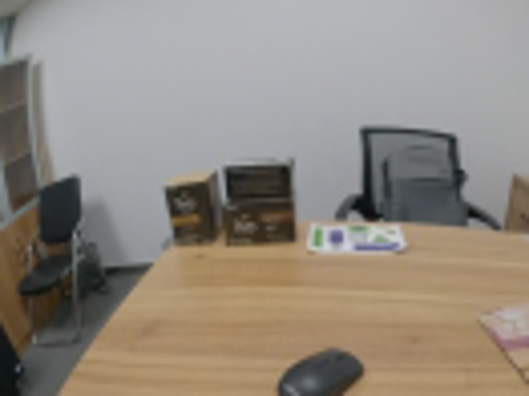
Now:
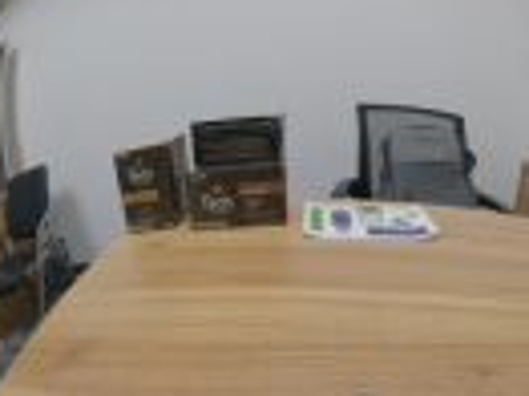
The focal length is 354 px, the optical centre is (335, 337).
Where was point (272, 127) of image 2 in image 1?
[284, 172]
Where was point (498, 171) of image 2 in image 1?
[491, 184]
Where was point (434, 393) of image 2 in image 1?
[378, 350]
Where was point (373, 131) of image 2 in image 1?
[375, 152]
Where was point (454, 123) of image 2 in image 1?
[448, 142]
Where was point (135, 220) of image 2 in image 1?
[181, 236]
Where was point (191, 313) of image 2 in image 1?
[230, 303]
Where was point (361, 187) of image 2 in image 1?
[365, 203]
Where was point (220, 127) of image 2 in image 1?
[245, 170]
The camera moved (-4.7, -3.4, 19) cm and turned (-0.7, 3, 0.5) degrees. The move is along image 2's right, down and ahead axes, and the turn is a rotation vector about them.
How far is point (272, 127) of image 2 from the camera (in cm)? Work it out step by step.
Same point in image 1: (284, 172)
Lens distortion: too large to triangulate
Depth by eye ≈ 41.5 cm
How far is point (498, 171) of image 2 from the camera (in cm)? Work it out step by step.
Same point in image 1: (491, 184)
Lens distortion: too large to triangulate
Depth by eye ≈ 153.9 cm
